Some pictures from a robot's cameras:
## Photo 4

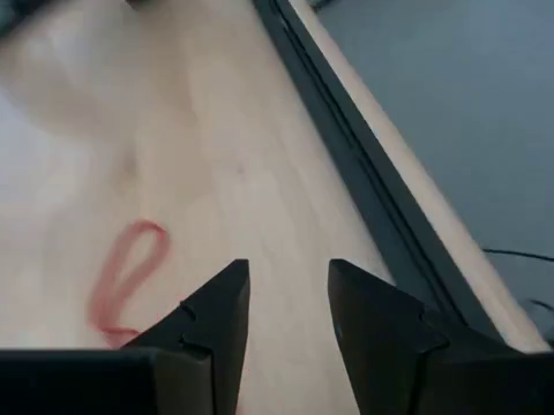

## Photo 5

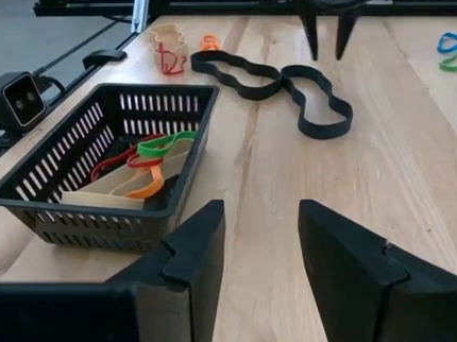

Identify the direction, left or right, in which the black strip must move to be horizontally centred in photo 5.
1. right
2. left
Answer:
2. left
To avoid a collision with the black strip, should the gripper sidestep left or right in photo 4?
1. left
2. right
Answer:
1. left
